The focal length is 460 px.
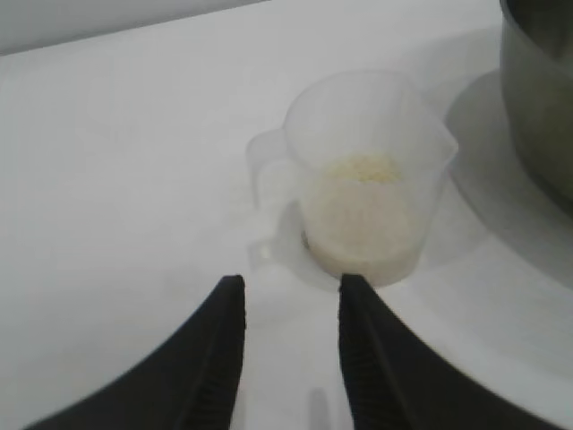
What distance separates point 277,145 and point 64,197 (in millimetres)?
131

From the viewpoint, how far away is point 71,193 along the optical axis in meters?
0.276

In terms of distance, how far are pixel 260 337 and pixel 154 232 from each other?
0.287 feet

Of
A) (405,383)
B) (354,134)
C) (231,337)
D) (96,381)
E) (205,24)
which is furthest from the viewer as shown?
(205,24)

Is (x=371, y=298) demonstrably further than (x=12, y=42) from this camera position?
No

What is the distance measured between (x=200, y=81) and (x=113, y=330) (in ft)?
0.674

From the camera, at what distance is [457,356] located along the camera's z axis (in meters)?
0.197

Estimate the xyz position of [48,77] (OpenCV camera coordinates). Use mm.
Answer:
(-191, -99, 365)

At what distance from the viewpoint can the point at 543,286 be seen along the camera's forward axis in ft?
0.715

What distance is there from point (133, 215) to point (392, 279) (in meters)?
0.146

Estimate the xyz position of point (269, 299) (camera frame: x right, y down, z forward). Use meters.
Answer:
(-0.011, 0.046, 0.220)

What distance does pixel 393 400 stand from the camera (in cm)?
6.8

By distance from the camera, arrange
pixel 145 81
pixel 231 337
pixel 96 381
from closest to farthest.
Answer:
pixel 231 337 → pixel 96 381 → pixel 145 81

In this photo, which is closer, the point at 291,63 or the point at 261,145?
the point at 261,145

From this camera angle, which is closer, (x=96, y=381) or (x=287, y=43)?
(x=96, y=381)

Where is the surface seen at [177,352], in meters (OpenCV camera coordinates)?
(-0.020, 0.027, 0.083)

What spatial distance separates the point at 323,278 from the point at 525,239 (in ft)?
0.344

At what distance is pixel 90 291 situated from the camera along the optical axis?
0.749 ft

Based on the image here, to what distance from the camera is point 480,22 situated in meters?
0.392

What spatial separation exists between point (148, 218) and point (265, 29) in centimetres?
22.3

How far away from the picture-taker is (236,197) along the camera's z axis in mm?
267

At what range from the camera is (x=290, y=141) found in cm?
20.0

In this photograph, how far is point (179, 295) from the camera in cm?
22.5
